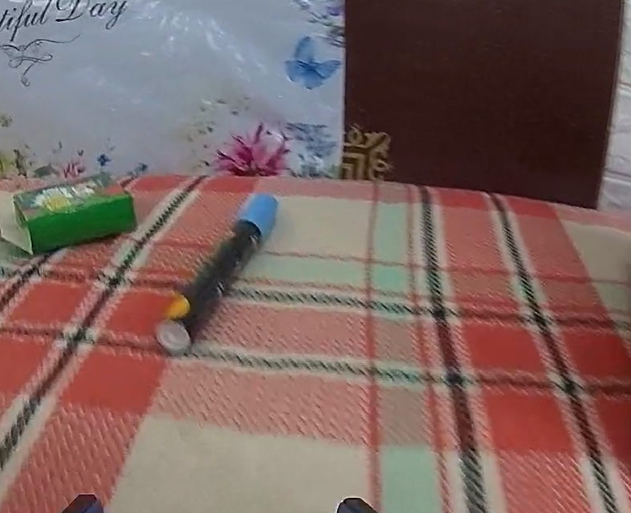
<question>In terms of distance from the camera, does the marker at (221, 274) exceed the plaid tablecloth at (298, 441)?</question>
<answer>yep</answer>
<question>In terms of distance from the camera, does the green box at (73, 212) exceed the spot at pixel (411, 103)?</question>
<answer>nope</answer>
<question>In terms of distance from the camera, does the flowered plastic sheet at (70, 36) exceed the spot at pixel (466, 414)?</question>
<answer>yep</answer>
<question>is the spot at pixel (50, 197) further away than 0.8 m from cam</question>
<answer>nope</answer>
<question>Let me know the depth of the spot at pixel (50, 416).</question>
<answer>About 18.6 cm from the camera.</answer>
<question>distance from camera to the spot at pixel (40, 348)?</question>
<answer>I'd say 22.0 cm.</answer>
